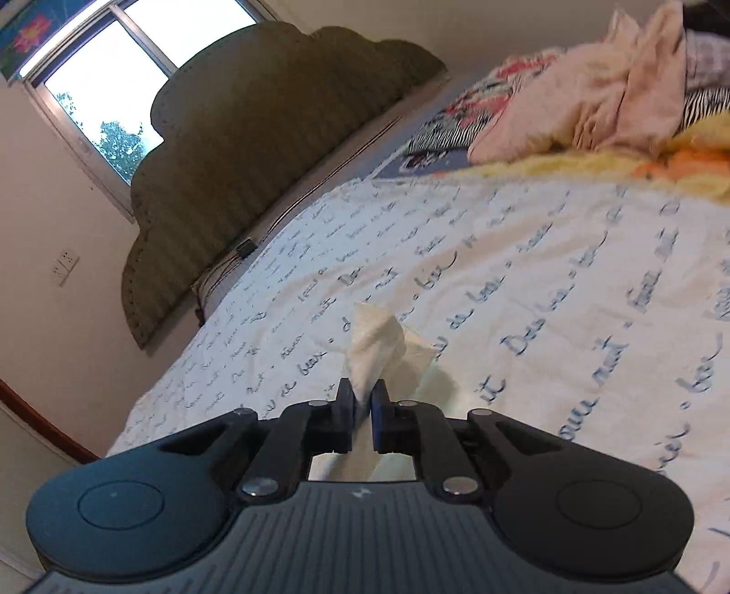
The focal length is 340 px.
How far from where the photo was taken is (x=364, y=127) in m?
1.467

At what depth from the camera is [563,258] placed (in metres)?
0.248

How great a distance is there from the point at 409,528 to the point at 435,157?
75.0 cm

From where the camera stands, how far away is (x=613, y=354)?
0.563ft

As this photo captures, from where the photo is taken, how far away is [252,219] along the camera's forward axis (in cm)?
136.0

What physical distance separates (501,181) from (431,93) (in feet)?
3.531

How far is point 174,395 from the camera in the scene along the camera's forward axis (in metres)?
0.554

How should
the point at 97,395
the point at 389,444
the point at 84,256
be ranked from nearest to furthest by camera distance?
the point at 389,444
the point at 84,256
the point at 97,395

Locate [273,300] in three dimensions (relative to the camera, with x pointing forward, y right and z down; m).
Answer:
(0.517, -0.146, -0.016)

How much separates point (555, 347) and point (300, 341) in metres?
0.276

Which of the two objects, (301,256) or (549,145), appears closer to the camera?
(549,145)

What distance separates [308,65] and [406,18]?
0.676 meters

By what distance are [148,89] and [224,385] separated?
1476mm

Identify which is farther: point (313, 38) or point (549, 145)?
point (313, 38)

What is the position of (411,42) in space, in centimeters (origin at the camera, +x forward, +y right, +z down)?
(145.8, 25.3, -149.9)

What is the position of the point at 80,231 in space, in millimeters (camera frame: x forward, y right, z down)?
(1033, -1210, -334)

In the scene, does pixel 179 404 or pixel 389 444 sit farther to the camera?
pixel 179 404

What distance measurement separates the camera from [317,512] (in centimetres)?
5.0

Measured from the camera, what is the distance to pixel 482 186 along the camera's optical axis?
1.317ft

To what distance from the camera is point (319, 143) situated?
1402 millimetres

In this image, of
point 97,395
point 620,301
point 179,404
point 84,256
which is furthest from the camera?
point 97,395

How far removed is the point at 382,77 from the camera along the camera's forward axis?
4.718 ft

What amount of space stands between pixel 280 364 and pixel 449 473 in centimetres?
34.5
